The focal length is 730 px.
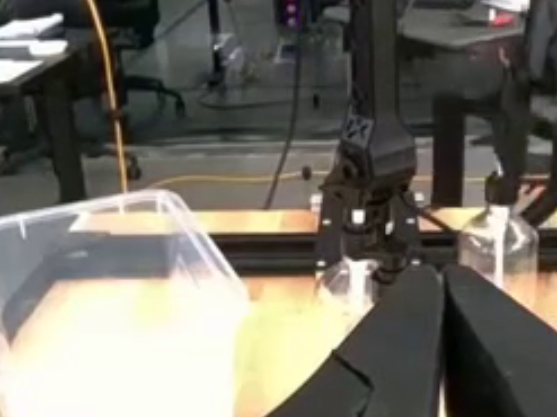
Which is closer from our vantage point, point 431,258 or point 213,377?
point 213,377

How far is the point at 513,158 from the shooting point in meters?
0.55

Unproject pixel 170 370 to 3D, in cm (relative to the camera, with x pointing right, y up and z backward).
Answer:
(-7.9, -12.1, -57.1)

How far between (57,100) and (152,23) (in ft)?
4.62

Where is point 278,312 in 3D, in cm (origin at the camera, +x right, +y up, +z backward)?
(0.3, -10.9, -78.3)

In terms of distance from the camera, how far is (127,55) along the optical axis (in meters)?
3.75

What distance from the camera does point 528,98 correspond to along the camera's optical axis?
514 millimetres

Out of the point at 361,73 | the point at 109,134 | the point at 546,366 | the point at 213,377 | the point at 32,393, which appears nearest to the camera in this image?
the point at 546,366

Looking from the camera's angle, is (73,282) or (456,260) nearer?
(73,282)

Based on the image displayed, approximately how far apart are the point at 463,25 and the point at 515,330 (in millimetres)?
1436

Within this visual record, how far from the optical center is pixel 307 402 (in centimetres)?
6.5

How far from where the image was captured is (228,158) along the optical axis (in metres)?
3.50

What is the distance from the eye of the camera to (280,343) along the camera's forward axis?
73.1 centimetres

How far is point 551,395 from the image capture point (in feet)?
0.21

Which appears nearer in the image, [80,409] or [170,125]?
[80,409]

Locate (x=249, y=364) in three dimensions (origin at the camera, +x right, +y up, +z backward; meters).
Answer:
(-0.025, -0.145, -0.704)

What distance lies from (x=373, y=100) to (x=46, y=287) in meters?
0.35

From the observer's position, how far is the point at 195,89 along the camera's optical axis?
3788 millimetres

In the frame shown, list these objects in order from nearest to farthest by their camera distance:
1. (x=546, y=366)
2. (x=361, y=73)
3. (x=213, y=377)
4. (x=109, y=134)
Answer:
(x=546, y=366) < (x=213, y=377) < (x=361, y=73) < (x=109, y=134)

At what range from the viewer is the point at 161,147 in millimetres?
3674

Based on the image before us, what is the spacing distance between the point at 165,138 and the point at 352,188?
10.168 ft

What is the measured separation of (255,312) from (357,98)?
0.25 metres

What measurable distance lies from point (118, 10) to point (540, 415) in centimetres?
376.5
